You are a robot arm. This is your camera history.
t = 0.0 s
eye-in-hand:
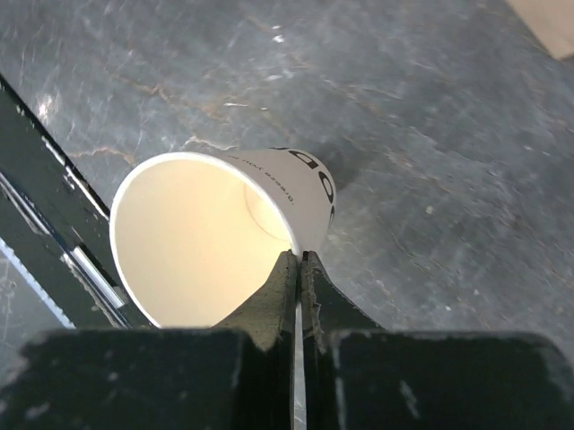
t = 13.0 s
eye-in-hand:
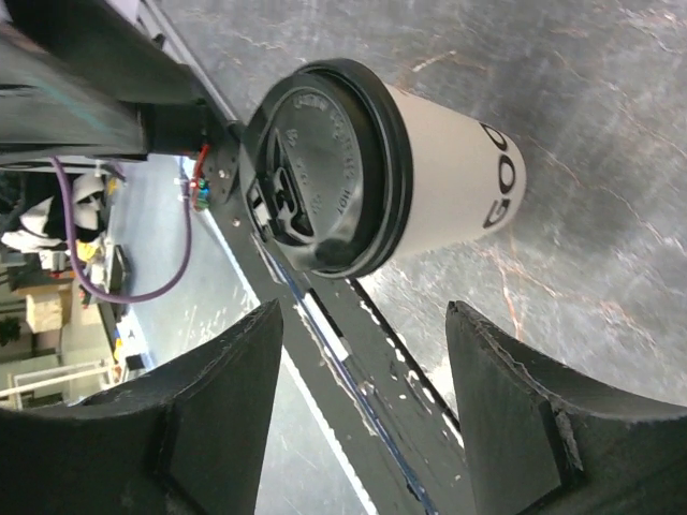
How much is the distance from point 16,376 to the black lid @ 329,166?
I get 543.5 cm.
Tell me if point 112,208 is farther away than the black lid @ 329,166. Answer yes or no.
yes
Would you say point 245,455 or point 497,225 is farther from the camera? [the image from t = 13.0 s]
Point 497,225.
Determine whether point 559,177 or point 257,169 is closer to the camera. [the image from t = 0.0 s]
Pretty sure it's point 257,169.
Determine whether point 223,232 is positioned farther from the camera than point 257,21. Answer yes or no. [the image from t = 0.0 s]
no
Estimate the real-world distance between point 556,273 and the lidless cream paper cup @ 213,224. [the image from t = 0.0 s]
Best guess: 23.9 cm.
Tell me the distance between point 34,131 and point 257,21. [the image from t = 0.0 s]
About 22.4 cm.
